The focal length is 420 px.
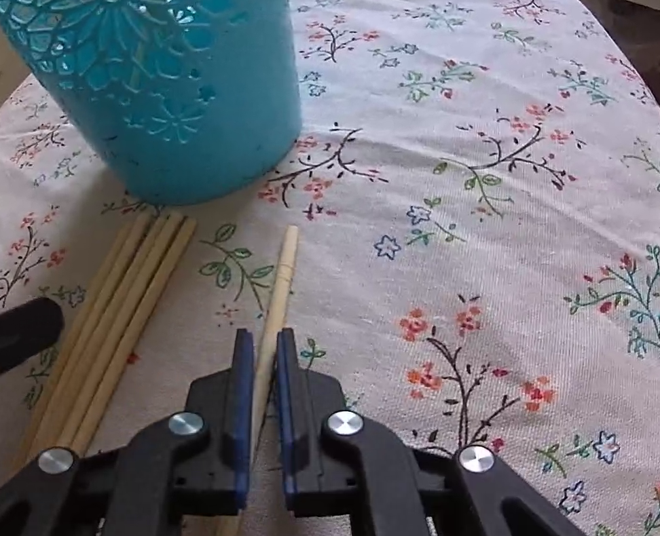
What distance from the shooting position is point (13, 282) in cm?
13.8

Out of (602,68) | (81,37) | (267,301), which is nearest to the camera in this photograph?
(81,37)

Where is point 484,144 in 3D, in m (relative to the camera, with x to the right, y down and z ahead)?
(0.060, -0.046, 0.147)

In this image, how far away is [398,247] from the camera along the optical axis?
0.421 ft

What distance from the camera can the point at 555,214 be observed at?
12.6 cm

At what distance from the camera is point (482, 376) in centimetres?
10.2

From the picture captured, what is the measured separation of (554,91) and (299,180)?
126 millimetres

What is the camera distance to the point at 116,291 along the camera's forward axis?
0.428 ft

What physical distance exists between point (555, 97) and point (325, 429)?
0.168 meters

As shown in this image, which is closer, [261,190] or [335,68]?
[261,190]

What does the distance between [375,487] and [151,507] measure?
0.037 m

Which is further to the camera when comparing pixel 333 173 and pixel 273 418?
pixel 333 173

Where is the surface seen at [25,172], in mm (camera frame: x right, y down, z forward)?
(-167, -52, 181)

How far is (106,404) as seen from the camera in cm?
10.8

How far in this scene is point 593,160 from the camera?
0.135 m

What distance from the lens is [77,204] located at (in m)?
0.160

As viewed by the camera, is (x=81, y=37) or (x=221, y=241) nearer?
(x=81, y=37)

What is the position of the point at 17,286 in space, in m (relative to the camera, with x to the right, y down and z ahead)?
(-0.128, 0.010, 0.137)

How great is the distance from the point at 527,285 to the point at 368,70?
0.416 ft

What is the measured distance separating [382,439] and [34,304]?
0.107 meters

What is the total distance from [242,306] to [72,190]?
0.112 meters

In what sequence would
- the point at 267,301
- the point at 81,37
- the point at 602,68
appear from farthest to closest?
the point at 602,68, the point at 267,301, the point at 81,37

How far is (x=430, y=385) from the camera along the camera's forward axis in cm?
10.4
